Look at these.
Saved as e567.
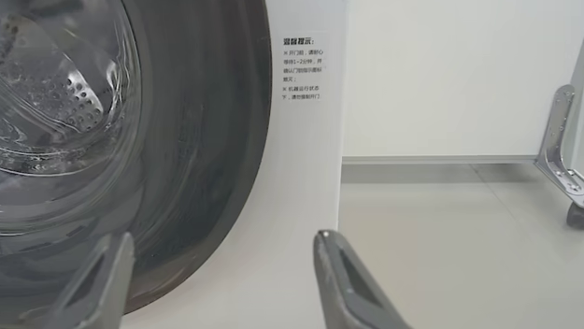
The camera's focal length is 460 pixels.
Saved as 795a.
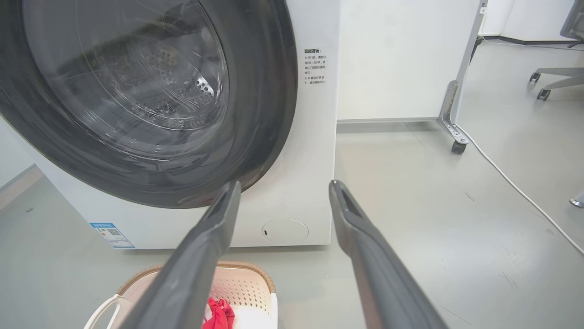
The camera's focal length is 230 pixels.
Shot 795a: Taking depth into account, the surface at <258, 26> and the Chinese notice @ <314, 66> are 3.7 inches apart.
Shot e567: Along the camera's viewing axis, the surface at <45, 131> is 16.4 inches out.
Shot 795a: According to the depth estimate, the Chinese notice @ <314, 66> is 12.8 inches from the camera.
